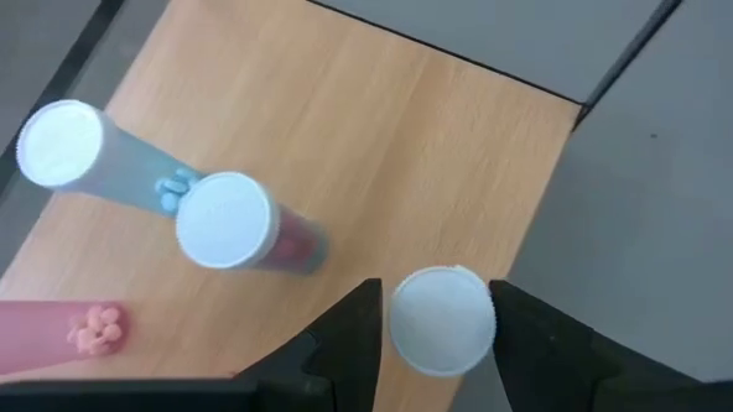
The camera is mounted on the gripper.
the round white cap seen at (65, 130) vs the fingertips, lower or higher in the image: higher
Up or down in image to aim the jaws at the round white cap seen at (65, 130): up
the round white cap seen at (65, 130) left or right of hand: left
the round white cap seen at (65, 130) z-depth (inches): 4
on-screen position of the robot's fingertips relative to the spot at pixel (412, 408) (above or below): above
